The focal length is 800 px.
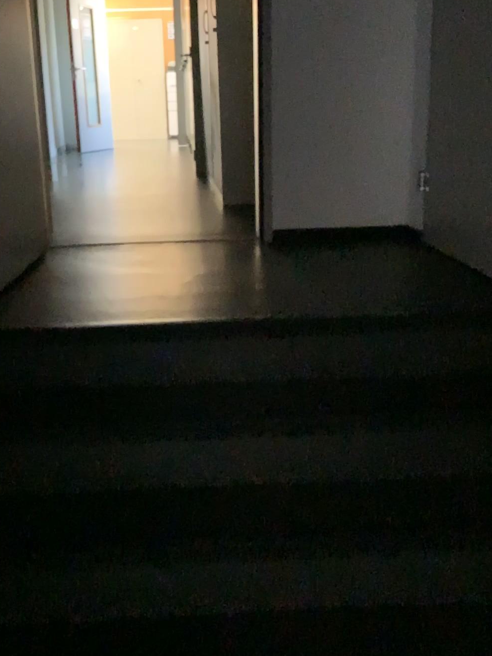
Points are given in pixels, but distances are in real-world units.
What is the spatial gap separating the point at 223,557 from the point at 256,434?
354mm

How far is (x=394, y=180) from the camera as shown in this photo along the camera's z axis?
333 centimetres

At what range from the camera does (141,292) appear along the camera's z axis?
2.49 meters

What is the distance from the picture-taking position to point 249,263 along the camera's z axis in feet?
9.55

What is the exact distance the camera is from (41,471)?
1.93 metres

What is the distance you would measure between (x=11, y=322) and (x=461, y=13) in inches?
70.0

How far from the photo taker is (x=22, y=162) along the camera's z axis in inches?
102

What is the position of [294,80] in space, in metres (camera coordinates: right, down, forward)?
(0.19, -0.99, 3.17)

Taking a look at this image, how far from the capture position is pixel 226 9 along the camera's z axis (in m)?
4.38

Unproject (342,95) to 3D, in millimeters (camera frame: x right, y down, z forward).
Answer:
(389, -938, 3217)

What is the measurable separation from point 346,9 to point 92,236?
4.56 ft

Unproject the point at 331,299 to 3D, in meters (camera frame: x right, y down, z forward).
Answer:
(0.25, -0.08, 2.38)

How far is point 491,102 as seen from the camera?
96.4 inches

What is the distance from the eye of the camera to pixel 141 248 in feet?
10.5

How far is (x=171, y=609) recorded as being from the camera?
5.74 ft
